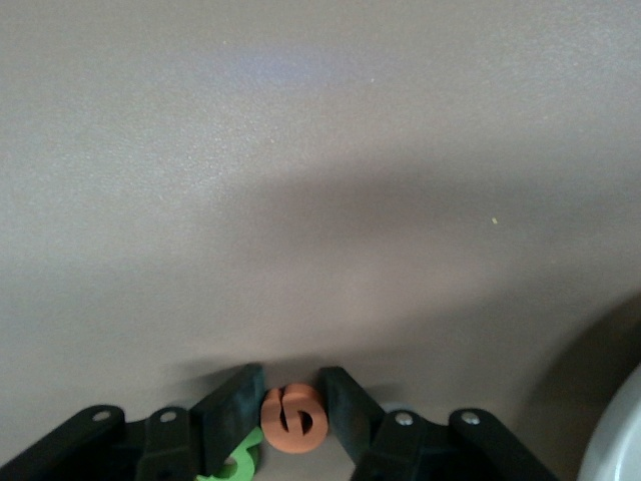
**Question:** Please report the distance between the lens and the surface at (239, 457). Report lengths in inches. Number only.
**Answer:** 5.7

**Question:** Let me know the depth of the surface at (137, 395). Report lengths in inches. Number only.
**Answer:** 6.1

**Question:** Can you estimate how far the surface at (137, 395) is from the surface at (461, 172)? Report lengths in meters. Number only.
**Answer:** 0.151

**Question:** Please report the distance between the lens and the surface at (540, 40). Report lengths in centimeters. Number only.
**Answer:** 12.9

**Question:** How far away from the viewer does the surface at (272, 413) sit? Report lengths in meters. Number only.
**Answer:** 0.141

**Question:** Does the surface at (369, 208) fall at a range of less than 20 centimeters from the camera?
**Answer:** yes

